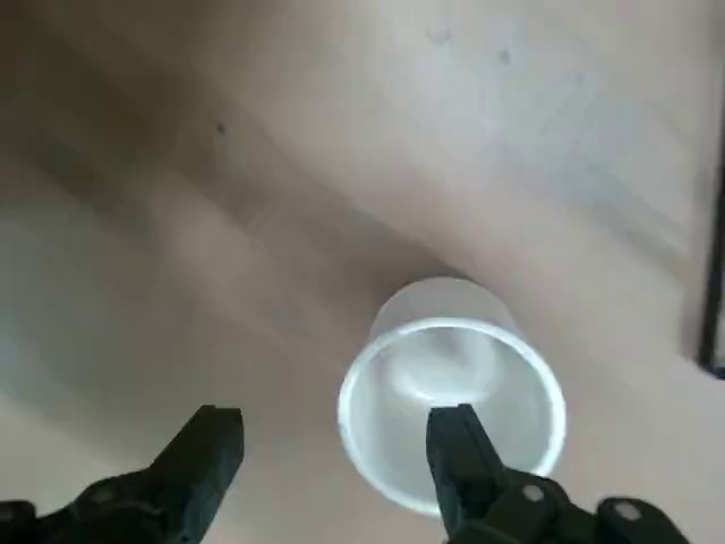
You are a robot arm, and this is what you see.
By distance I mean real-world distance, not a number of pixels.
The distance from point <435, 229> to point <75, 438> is 0.305 m.
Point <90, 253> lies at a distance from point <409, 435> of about 0.233 m.
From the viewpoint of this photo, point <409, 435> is 0.235 m away.
